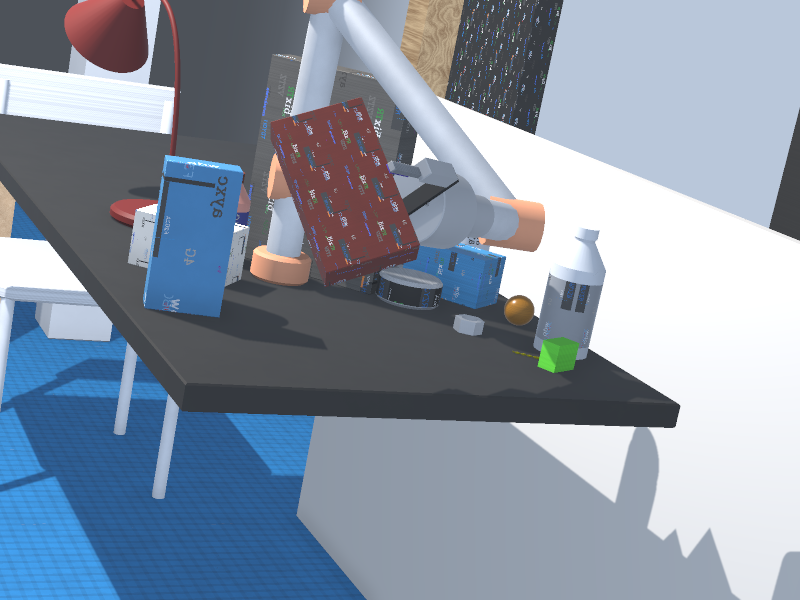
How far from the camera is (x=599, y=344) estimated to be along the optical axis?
2274 millimetres

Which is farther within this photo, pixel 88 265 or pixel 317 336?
pixel 88 265

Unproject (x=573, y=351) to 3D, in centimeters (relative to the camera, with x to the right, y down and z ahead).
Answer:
(20.6, 6.1, 174.3)

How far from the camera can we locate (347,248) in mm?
1422

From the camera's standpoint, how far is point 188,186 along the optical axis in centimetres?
162.9

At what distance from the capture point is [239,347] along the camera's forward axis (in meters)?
1.581

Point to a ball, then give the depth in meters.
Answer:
(519, 310), 1.893 meters

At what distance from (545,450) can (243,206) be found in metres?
0.743

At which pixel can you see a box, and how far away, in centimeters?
[463, 273], 195.9 centimeters

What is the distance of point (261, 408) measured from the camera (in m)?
1.472

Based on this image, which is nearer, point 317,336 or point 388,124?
point 317,336

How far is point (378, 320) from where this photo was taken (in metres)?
1.804

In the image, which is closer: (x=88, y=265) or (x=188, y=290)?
(x=188, y=290)

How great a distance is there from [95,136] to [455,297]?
101.8 centimetres

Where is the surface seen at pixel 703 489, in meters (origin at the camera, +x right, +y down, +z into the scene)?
(0.419, 0.262, 2.027)

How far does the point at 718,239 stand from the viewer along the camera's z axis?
203.3cm

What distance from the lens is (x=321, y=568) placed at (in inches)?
119.95

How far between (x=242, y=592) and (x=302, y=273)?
1.166 metres

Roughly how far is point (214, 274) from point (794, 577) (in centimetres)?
82.6
